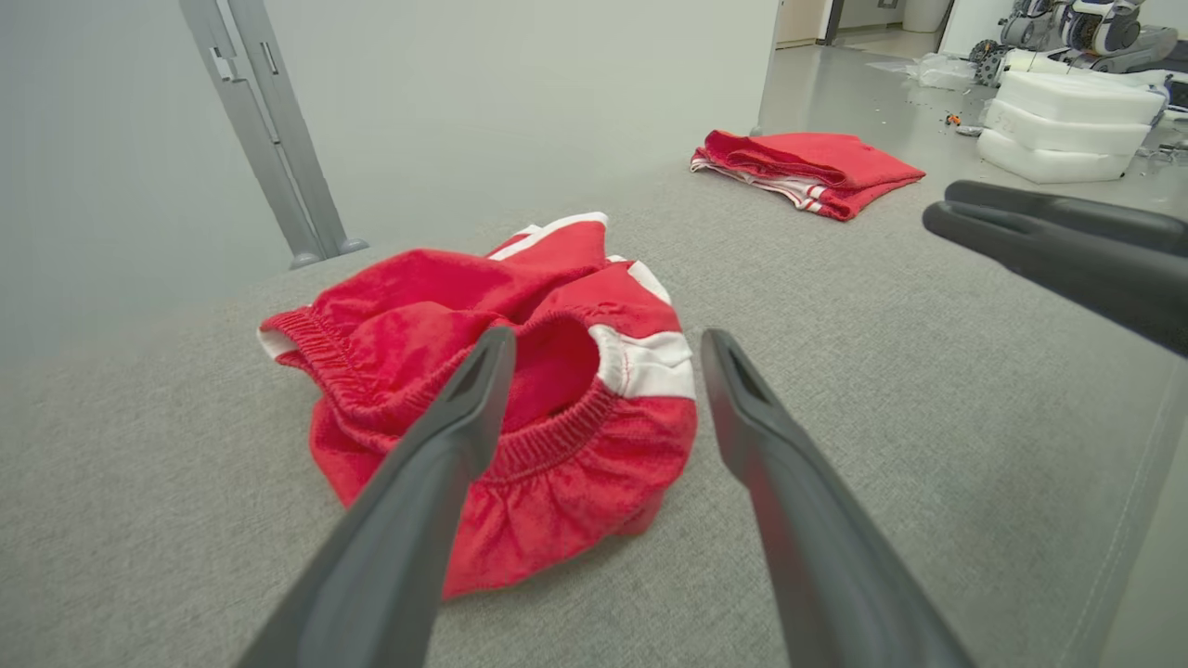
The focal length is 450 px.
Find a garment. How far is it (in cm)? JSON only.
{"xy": [822, 168], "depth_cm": 41.2}
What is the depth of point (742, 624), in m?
0.162
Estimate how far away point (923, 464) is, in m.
0.214
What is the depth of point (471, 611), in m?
0.161
